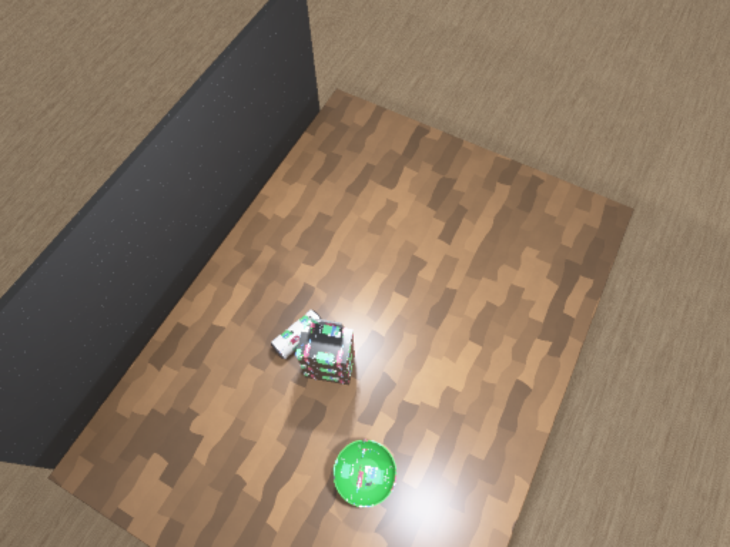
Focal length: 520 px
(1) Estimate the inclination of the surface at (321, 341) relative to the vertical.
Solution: around 90°
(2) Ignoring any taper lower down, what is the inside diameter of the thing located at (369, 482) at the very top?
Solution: around 13.2 cm
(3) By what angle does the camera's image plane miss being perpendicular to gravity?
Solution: around 25°
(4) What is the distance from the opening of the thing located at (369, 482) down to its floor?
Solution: around 4.9 cm
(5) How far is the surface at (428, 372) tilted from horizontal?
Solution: around 0°
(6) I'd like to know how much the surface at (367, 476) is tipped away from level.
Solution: around 0°
